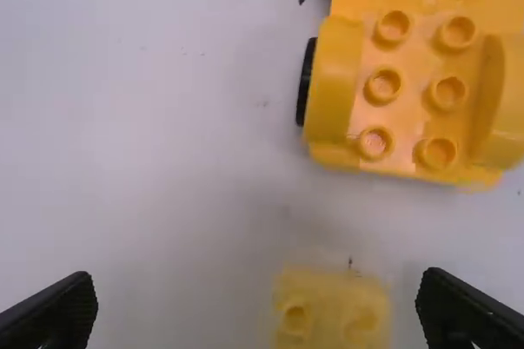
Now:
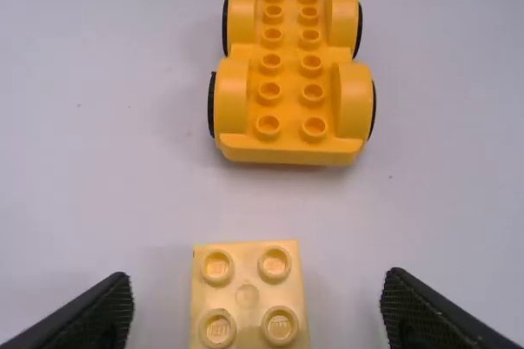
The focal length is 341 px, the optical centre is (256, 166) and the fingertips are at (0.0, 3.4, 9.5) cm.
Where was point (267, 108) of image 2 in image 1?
[377, 111]
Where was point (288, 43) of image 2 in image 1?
out of view
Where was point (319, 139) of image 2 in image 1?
[442, 169]
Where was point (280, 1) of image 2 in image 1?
out of view
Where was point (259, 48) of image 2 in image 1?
out of view
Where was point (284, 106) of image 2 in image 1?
[402, 108]
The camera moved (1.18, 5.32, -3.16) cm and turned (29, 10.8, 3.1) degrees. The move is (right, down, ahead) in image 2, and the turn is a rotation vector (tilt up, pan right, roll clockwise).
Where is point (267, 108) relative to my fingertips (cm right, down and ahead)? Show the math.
Match in image 1: (377, 111)
Lens distortion: small
Without the rotation = (377, 111) rotated by (-29, -10.8, -3.1) degrees = (313, 283)
Disparity in y = 283 - 108 = 175 px
Pixels from centre = 283 - 166 = 117 px
Depth = (focal length × move down - pixels from centre × move ahead) / disparity = (341 × 5.32 - 117 × (-3.16)) / 175 = (1814.12 - (-369.72)) / 175 = 2183.84 / 175 = 12.5 cm
Right of the camera = (x - centre x) × depth / focal length = (267 - 256) × 12.5 / 341 = 0.4 cm
Down from the camera = (y - centre y) × depth / focal length = (108 - 166) × 12.5 / 341 = -2.1 cm
Offset = (right, down, depth) - fingertips = (0.4, -2.1, 12.5) - (0.0, 3.4, 9.5) = (0.4, -5.5, 3.0) cm
Between the fingers? no
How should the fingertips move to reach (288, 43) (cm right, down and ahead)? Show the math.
Match in image 1: out of view, so can't triangulate
Depth ≈ 14.2 cm
Right of the camera = (x - centre x) × depth / focal length = (288 - 256) × 14.2 / 341 = 1.3 cm
Down from the camera = (y - centre y) × depth / focal length = (43 - 166) × 14.2 / 341 = -5.1 cm
Offset = (right, down, depth) - fingertips = (1.3, -5.1, 14.2) - (0.0, 3.4, 9.5) = (1.3, -8.5, 4.7) cm
Between the fingers? no
